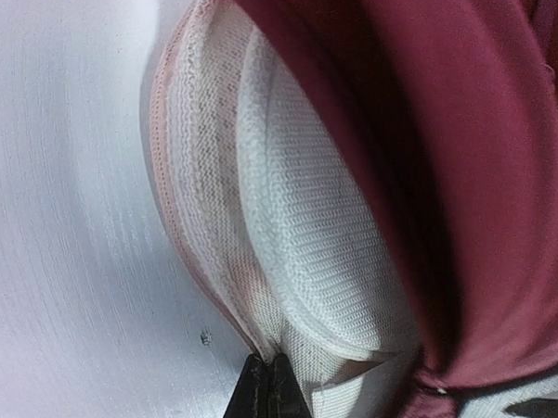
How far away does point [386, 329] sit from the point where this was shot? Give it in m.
Maybe 0.107 metres.

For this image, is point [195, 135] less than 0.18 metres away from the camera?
yep

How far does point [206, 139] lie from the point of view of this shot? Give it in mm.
The camera is 76 millimetres from point [206, 139].

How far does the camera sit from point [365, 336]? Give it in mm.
103 millimetres from the camera.

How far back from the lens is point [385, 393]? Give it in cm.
Estimated at 11.6 centimetres.

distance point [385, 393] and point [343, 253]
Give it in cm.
My estimate is 7.5 centimetres.

